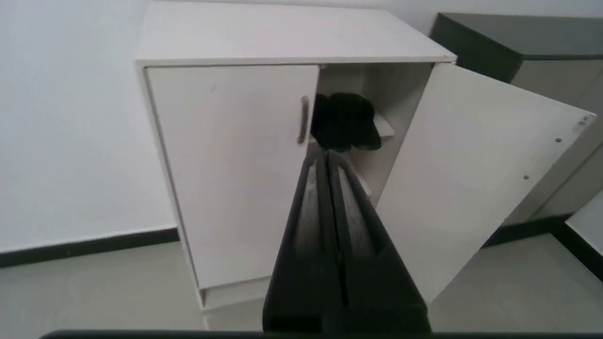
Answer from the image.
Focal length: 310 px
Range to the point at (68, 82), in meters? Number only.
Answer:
0.614
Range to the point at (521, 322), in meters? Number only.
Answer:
0.964
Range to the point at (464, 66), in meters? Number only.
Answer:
0.674
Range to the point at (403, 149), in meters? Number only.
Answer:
0.640
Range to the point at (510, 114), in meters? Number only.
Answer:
0.484
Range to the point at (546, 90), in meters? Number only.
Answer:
0.625
